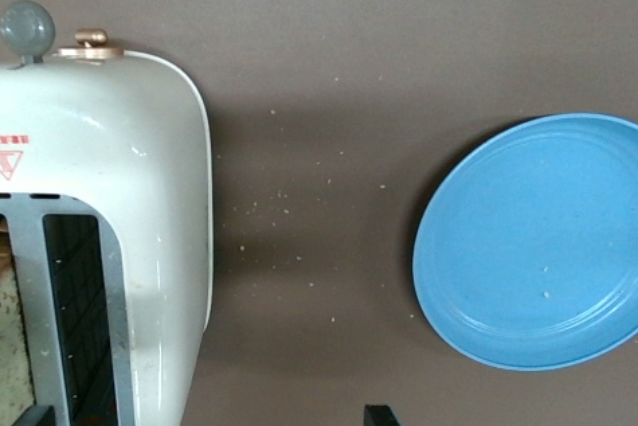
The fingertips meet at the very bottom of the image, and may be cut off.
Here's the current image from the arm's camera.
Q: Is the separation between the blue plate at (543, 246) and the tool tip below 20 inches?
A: Yes.
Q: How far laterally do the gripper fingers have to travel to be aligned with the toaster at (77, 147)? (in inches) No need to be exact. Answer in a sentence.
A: To line the gripper up with the toaster at (77, 147), it needs to move 2 inches to the left.
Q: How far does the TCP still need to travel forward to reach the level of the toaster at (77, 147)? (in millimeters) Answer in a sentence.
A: Moving straight along its axis, the tool tip reaches the level of the toaster at (77, 147) after 58 millimeters.
